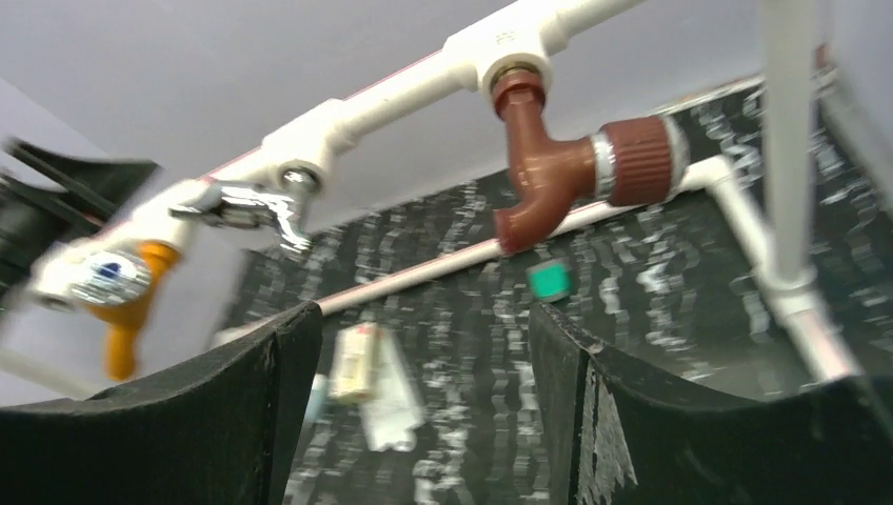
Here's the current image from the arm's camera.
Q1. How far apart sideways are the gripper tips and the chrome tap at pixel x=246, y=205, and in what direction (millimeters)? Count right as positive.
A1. -109

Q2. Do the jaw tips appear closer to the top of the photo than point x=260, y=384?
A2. yes

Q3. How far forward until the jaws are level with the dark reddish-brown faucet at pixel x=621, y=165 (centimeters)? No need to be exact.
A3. 6

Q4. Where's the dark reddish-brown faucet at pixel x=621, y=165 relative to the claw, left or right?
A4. right

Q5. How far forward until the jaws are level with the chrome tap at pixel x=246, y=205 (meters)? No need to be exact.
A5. 0.11

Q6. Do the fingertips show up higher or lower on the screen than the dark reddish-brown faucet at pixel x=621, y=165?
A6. lower

